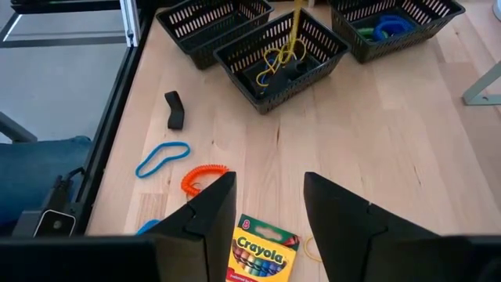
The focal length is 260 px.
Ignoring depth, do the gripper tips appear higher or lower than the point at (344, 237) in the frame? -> higher
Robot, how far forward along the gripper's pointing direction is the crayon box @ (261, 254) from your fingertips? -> 11.0 cm
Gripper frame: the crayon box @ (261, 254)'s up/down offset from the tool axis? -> 15.0 cm down
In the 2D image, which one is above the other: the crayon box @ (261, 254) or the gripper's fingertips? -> the gripper's fingertips
